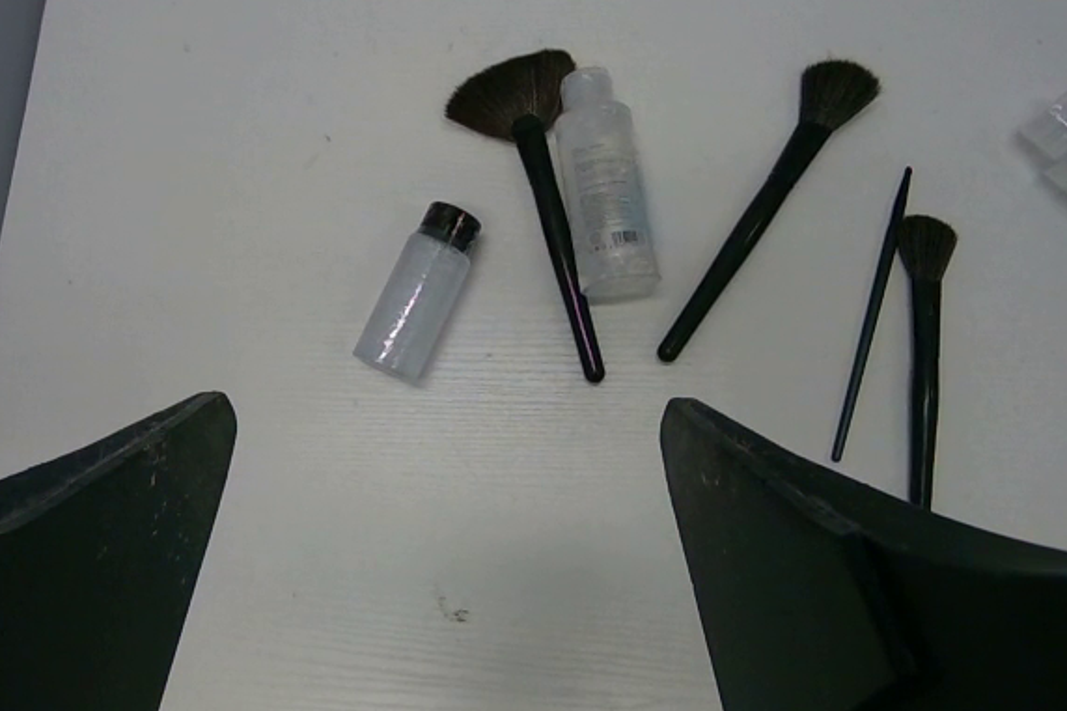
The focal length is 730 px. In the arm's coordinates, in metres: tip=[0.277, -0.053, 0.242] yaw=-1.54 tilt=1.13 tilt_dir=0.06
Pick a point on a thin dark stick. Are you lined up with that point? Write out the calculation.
Thin dark stick: pixel (873, 316)
Spot straight below the gripper: (497, 471)
Offset right in the picture ≈ 0.190 m
Offset up in the picture ≈ 0.075 m
Picture right, in the arm's axes = (cos(yaw), sin(yaw)) = (cos(-1.54), sin(-1.54)) = (0.031, -1.000)
Picture up, in the arm's axes = (-sin(yaw), cos(yaw)) = (1.000, 0.031)
Move = offset right · picture right + offset up · picture up = 0.190 · (0.031, -1.000) + 0.075 · (1.000, 0.031) = (0.081, -0.188) m
Target = tip + move = (0.277, -0.053) + (0.081, -0.188) = (0.358, -0.241) m
Distance to move = √(0.081² + (-0.188)²) = 0.205 m
Lined up (within 0.02 m)? 0.205 ≥ 0.02, so no
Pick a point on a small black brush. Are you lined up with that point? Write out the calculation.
Small black brush: pixel (926, 250)
Spot straight below the gripper: (497, 471)
Offset right in the picture ≈ 0.218 m
Offset up in the picture ≈ 0.107 m
Picture right, in the arm's axes = (cos(yaw), sin(yaw)) = (cos(-1.54), sin(-1.54)) = (0.031, -1.000)
Picture up, in the arm's axes = (-sin(yaw), cos(yaw)) = (1.000, 0.031)
Move = offset right · picture right + offset up · picture up = 0.218 · (0.031, -1.000) + 0.107 · (1.000, 0.031) = (0.114, -0.215) m
Target = tip + move = (0.277, -0.053) + (0.114, -0.215) = (0.391, -0.268) m
Distance to move = √(0.114² + (-0.215)²) = 0.243 m
Lined up (within 0.02 m)? 0.243 ≥ 0.02, so no
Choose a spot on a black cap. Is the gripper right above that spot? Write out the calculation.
Black cap: pixel (450, 224)
Spot straight below the gripper: (497, 471)
Offset right in the picture ≈ -0.021 m
Offset up in the picture ≈ 0.121 m
Picture right, in the arm's axes = (cos(yaw), sin(yaw)) = (cos(-1.54), sin(-1.54)) = (0.031, -1.000)
Picture up, in the arm's axes = (-sin(yaw), cos(yaw)) = (1.000, 0.031)
Move = offset right · picture right + offset up · picture up = -0.021 · (0.031, -1.000) + 0.121 · (1.000, 0.031) = (0.120, 0.025) m
Target = tip + move = (0.277, -0.053) + (0.120, 0.025) = (0.397, -0.028) m
Distance to move = √(0.120² + 0.025²) = 0.123 m
Lined up (within 0.02 m)? 0.123 ≥ 0.02, so no
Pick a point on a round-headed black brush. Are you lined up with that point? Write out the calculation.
Round-headed black brush: pixel (838, 94)
Spot straight below the gripper: (497, 471)
Offset right in the picture ≈ 0.182 m
Offset up in the picture ≈ 0.193 m
Picture right, in the arm's axes = (cos(yaw), sin(yaw)) = (cos(-1.54), sin(-1.54)) = (0.031, -1.000)
Picture up, in the arm's axes = (-sin(yaw), cos(yaw)) = (1.000, 0.031)
Move = offset right · picture right + offset up · picture up = 0.182 · (0.031, -1.000) + 0.193 · (1.000, 0.031) = (0.199, -0.176) m
Target = tip + move = (0.277, -0.053) + (0.199, -0.176) = (0.476, -0.229) m
Distance to move = √(0.199² + (-0.176)²) = 0.266 m
Lined up (within 0.02 m)? 0.266 ≥ 0.02, so no
